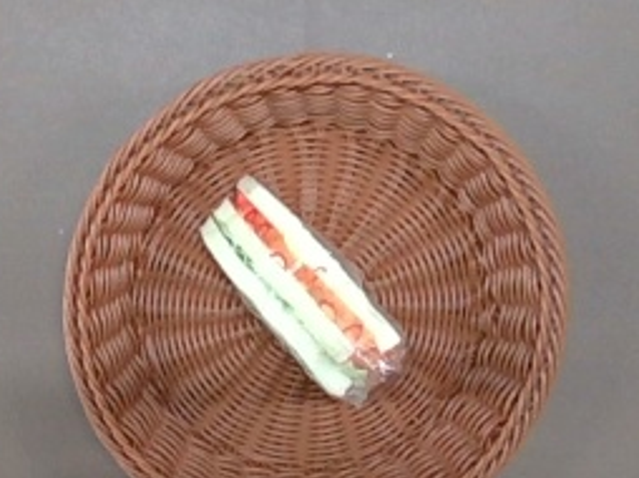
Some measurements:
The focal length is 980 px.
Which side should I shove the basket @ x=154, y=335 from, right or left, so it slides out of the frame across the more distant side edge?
left

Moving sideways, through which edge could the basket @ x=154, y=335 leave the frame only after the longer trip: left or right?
right

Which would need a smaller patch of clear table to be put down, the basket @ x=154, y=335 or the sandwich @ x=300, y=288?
the sandwich

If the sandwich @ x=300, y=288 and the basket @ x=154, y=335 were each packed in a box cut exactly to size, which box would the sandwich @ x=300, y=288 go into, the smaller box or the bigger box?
the smaller box

